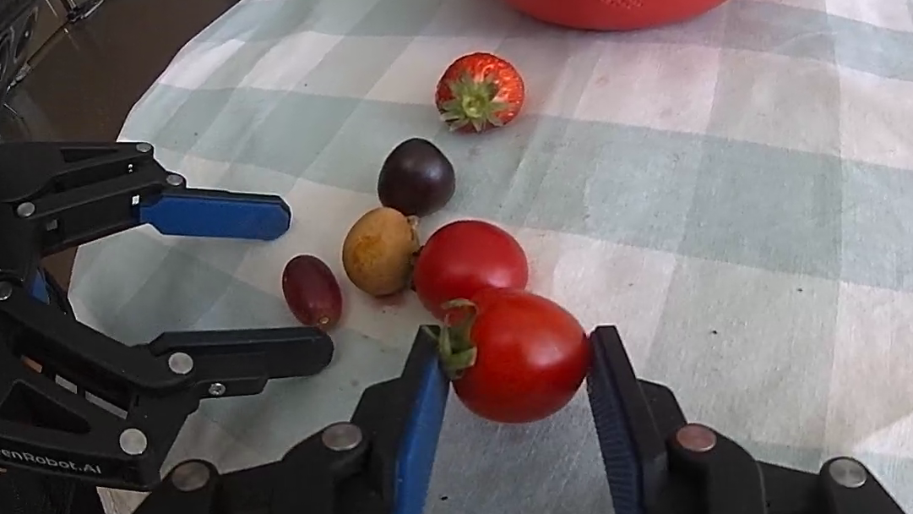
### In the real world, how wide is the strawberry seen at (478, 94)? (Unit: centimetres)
3.3 centimetres

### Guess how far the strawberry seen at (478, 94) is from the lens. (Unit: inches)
7.4 inches

